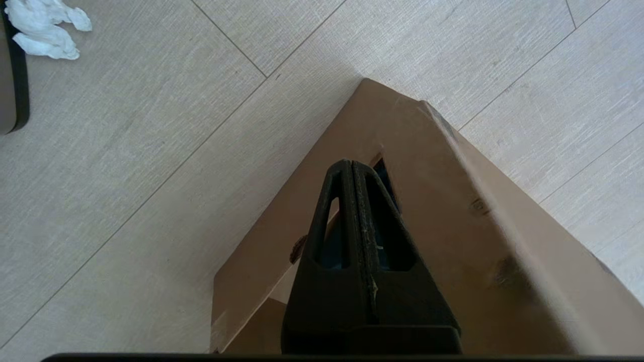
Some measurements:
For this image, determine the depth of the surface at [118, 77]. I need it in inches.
11.6 in or so.
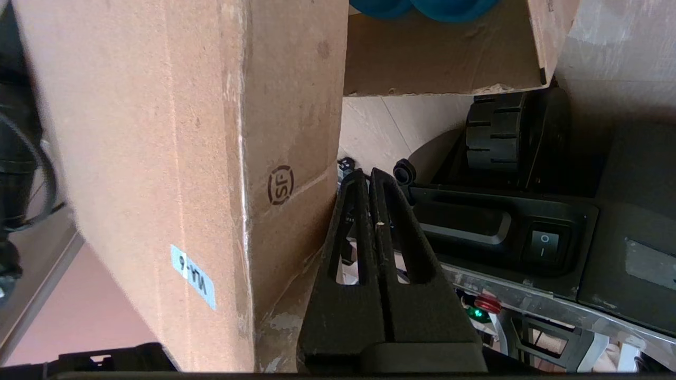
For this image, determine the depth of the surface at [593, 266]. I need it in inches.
9.6 in or so.
